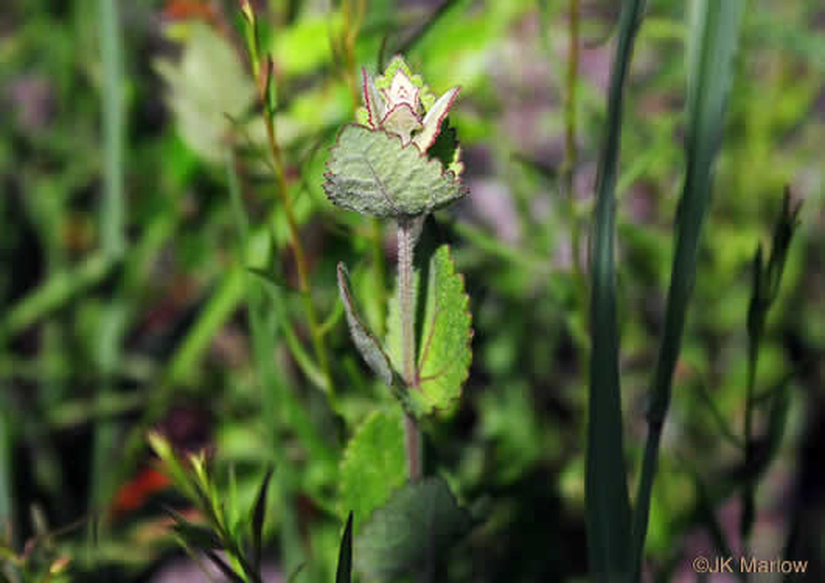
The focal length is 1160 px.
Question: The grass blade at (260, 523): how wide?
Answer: Just about 0.3 centimeters.

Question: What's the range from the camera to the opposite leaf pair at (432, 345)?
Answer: It's 27.5 centimeters away.

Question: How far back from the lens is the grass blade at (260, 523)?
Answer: Estimated at 27.6 centimeters.

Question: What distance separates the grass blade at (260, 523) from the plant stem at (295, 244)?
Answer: 7.0 centimeters

